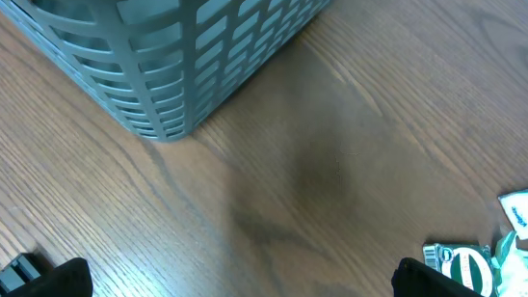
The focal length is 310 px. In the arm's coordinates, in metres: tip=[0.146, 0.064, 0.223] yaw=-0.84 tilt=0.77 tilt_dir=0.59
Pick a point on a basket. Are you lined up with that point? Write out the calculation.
Basket: at (157, 51)
Going straight down, the gripper lands at: (207, 269)
Gap right in the image ~ -0.038 m
Gap up in the image ~ 0.113 m
Image right, in the arm's axes = (cos(yaw), sin(yaw)) = (cos(-0.84), sin(-0.84)) = (0.667, -0.745)
Image up, in the arm's axes = (-sin(yaw), cos(yaw)) = (0.745, 0.667)
Move = gap right * image right + gap up * image up = -0.038 * (0.667, -0.745) + 0.113 * (0.745, 0.667) = (0.059, 0.104) m
New position = tip + move = (0.146, 0.064) + (0.059, 0.104) = (0.205, 0.168) m
Length of the move = sqrt(0.059**2 + 0.104**2) = 0.120 m
Lined up (within 0.02 m)? 0.120 >= 0.02, so no
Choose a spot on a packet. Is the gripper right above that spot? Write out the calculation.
Packet: at (523, 203)
Going straight down, the gripper lands at: (207, 269)
Gap right in the image ~ 0.371 m
Gap up in the image ~ 0.076 m
Image right, in the arm's axes = (cos(yaw), sin(yaw)) = (cos(-0.84), sin(-0.84)) = (0.667, -0.745)
Image up, in the arm's axes = (-sin(yaw), cos(yaw)) = (0.745, 0.667)
Move = gap right * image right + gap up * image up = 0.371 * (0.667, -0.745) + 0.076 * (0.745, 0.667) = (0.304, -0.226) m
New position = tip + move = (0.146, 0.064) + (0.304, -0.226) = (0.450, -0.162) m
Length of the move = sqrt(0.304**2 + (-0.226)**2) = 0.379 m
Lined up (within 0.02 m)? 0.379 >= 0.02, so no
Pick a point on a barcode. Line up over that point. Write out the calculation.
Barcode: at (429, 250)
Going straight down, the gripper lands at: (207, 269)
Gap right in the image ~ 0.245 m
Gap up in the image ~ 0.021 m
Image right, in the arm's axes = (cos(yaw), sin(yaw)) = (cos(-0.84), sin(-0.84)) = (0.667, -0.745)
Image up, in the arm's axes = (-sin(yaw), cos(yaw)) = (0.745, 0.667)
Move = gap right * image right + gap up * image up = 0.245 * (0.667, -0.745) + 0.021 * (0.745, 0.667) = (0.179, -0.169) m
New position = tip + move = (0.146, 0.064) + (0.179, -0.169) = (0.325, -0.105) m
Length of the move = sqrt(0.179**2 + (-0.169)**2) = 0.246 m
Lined up before moving (within 0.02 m)? 0.246 >= 0.02, so no
